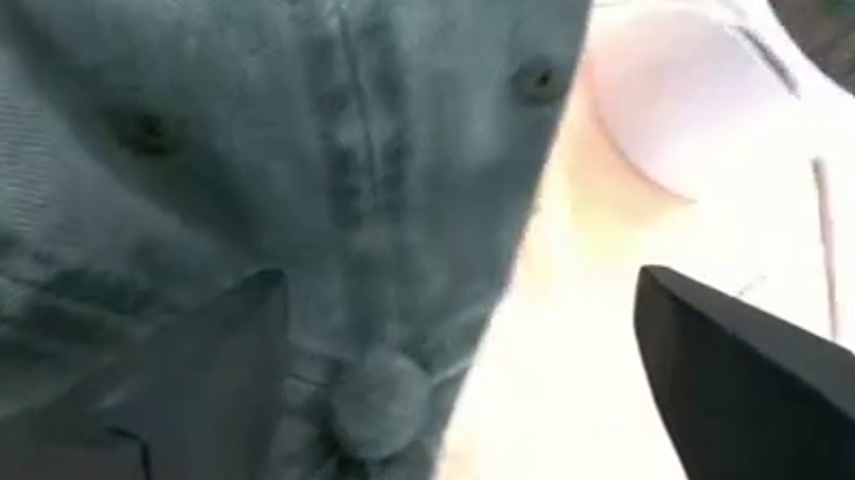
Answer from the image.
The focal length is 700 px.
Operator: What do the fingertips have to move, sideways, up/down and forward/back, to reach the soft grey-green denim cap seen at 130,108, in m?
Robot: left 0.046 metres, up 0.031 metres, back 0.005 metres
